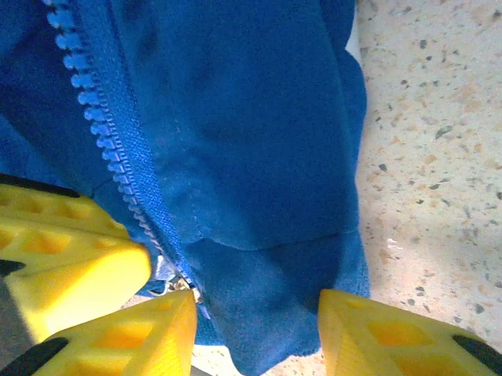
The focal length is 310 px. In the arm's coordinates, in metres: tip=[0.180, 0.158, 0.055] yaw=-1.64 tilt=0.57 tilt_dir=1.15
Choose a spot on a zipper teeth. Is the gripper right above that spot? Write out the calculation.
Zipper teeth: at (60, 17)
Going straight down, the gripper lands at: (270, 290)
Offset right in the picture ≈ -0.046 m
Offset up in the picture ≈ 0.081 m
Picture right, in the arm's axes = (cos(yaw), sin(yaw)) = (cos(-1.64), sin(-1.64)) = (-0.069, -0.998)
Picture up, in the arm's axes = (-sin(yaw), cos(yaw)) = (0.998, -0.069)
Move = offset right × picture right + offset up × picture up = -0.046 × (-0.069, -0.998) + 0.081 × (0.998, -0.069) = (0.084, 0.040) m
New position = tip + move = (0.180, 0.158) + (0.084, 0.040) = (0.264, 0.198) m
Distance to move = √(0.084² + 0.040²) = 0.093 m
Lined up (within 0.02 m)? 0.093 ≥ 0.02, so no
